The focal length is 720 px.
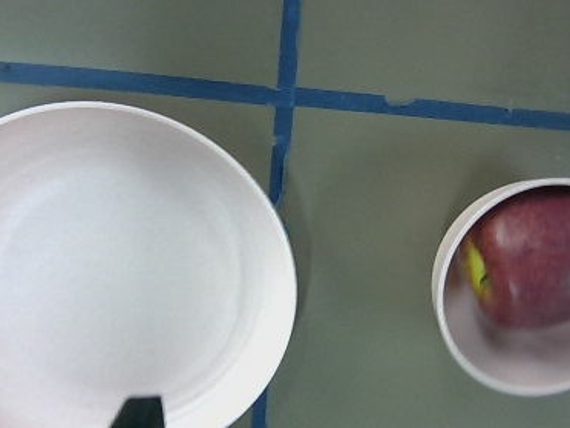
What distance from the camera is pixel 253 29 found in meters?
0.366

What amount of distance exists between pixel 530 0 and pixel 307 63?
12.4cm

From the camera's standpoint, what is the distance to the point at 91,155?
363mm

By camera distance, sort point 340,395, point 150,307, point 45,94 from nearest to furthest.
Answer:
point 45,94, point 150,307, point 340,395

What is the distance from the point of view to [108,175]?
36.9 cm

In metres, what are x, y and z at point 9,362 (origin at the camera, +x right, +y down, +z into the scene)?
(-0.144, 0.078, 0.382)

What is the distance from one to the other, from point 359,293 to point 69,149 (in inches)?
6.79

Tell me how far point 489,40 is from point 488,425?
23.1 centimetres

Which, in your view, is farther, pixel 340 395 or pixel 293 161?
pixel 340 395

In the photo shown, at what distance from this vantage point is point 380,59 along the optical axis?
0.376m

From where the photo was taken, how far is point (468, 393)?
42.8 cm

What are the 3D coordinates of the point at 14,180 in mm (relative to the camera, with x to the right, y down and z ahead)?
(-133, -16, 362)

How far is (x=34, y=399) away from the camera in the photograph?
38.6 cm

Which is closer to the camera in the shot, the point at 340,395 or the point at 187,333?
the point at 187,333

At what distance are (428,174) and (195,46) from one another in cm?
14.1

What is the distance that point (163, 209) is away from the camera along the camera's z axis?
375mm

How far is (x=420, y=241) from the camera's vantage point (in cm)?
40.3

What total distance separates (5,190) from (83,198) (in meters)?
0.037

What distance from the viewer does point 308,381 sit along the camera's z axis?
0.414 metres

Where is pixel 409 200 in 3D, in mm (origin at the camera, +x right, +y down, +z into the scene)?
(70, -8, 396)

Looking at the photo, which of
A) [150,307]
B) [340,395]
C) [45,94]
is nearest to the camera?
[45,94]

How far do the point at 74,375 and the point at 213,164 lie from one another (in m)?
0.140

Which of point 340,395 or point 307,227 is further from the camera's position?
point 340,395
